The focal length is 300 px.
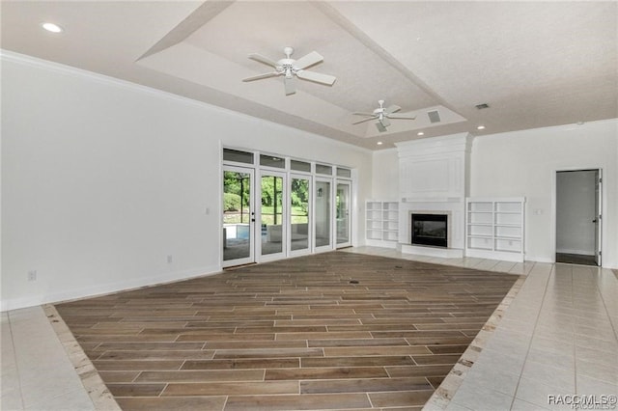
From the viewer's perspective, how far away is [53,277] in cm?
387

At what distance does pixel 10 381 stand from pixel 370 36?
4.30 metres

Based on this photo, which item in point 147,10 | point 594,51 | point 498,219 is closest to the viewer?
point 147,10

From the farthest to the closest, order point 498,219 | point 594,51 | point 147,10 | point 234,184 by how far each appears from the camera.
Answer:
point 498,219, point 234,184, point 594,51, point 147,10

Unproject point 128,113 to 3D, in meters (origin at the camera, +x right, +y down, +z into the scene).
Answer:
(-2.74, -1.40, 4.51)

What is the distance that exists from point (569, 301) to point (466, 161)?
4412mm

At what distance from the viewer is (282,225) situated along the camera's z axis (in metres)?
7.02

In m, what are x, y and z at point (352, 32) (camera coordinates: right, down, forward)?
(0.47, -1.86, 3.17)

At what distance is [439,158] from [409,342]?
6278 millimetres

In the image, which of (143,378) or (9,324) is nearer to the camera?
(143,378)

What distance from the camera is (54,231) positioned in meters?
3.87

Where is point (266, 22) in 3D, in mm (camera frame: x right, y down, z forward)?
(-503, -2141, 3467)

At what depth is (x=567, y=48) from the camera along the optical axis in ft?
11.1

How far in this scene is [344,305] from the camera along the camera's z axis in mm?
3844

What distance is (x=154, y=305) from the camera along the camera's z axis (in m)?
3.77

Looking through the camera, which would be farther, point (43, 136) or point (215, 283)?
point (215, 283)

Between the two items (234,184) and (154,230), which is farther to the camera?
(234,184)

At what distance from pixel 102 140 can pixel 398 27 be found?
4.16m

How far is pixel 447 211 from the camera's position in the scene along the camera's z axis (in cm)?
776

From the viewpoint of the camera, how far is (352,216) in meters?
9.17

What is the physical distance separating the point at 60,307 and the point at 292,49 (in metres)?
4.39

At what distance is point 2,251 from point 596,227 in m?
10.8

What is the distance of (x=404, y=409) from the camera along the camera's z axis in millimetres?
1875
